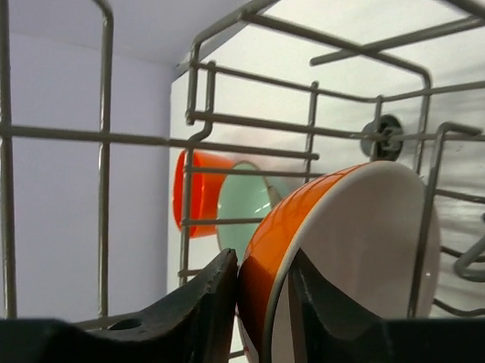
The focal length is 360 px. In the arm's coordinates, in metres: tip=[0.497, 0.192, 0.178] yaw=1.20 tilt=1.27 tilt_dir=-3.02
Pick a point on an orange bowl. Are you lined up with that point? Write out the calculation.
Orange bowl: pixel (366, 251)
Spot straight below the gripper: (389, 253)
Gap right in the picture: about -0.007 m
Gap up in the picture: about 0.001 m
Picture right, in the arm's axes = (cos(yaw), sin(yaw)) = (cos(1.20), sin(1.20)) = (0.362, 0.932)
Picture up, in the arm's axes = (-sin(yaw), cos(yaw)) = (-0.932, 0.362)
Move = gap right * picture right + gap up * picture up = -0.007 * (0.362, 0.932) + 0.001 * (-0.932, 0.362) = (-0.003, -0.006) m
New position = tip + move = (0.497, 0.192) + (-0.003, -0.006) = (0.494, 0.186) m
Length of the move = sqrt((-0.003)^2 + (-0.006)^2) = 0.007 m
Lined up (within 0.02 m)? 0.007 < 0.02, so yes
